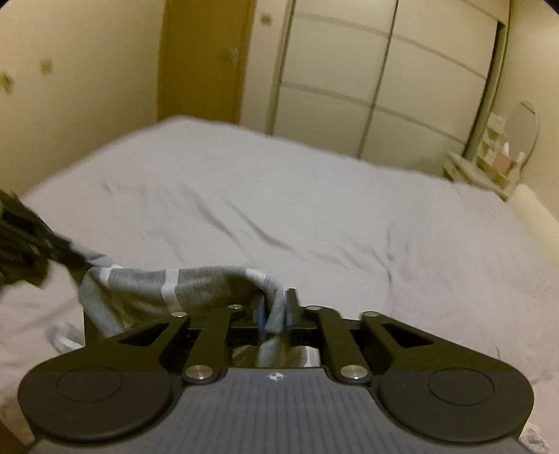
(1) How far from the surface at (x=194, y=60) is the surface at (x=470, y=295)?
Solution: Around 231.7 centimetres.
(2) depth from camera for the white wardrobe @ (x=367, y=87)
Solution: Around 161.9 centimetres.
(3) With the surface at (x=240, y=250) as zero, what's the depth of the surface at (x=357, y=197)?
Solution: Around 19.9 centimetres.
